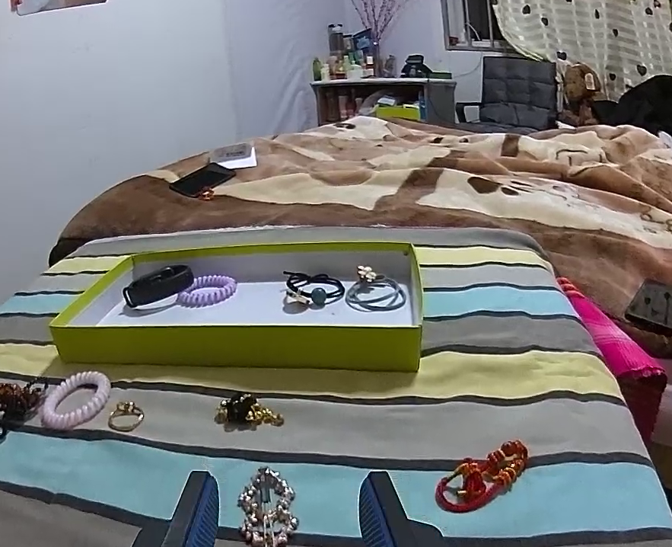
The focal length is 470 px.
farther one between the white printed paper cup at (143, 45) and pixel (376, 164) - no white printed paper cup visible
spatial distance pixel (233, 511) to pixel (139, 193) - 35.6 inches
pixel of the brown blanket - (670, 223)
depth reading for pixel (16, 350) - 13.7 inches
